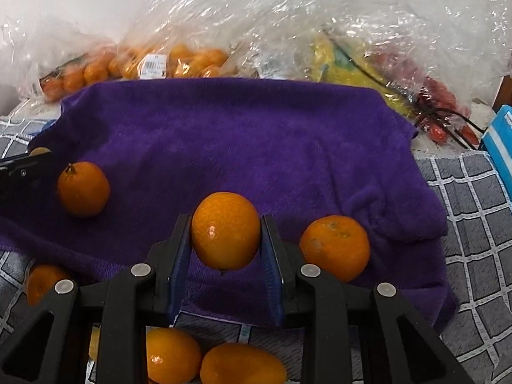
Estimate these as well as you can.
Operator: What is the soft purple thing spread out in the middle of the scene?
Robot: It is a purple cloth that looks like a towel.
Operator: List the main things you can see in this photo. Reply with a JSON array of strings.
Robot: ["orange citrus fruits", "purple cloth", "black gripper fingers", "grey and white checked cloth", "clear plastic bags", "dark cable", "blue object at the right edge"]
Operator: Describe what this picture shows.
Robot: A black gripper holds a small orange fruit above a purple cloth, with more orange fruits around it and clear plastic bags of produce behind.
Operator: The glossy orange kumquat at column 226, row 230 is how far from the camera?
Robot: ~10.1 centimetres
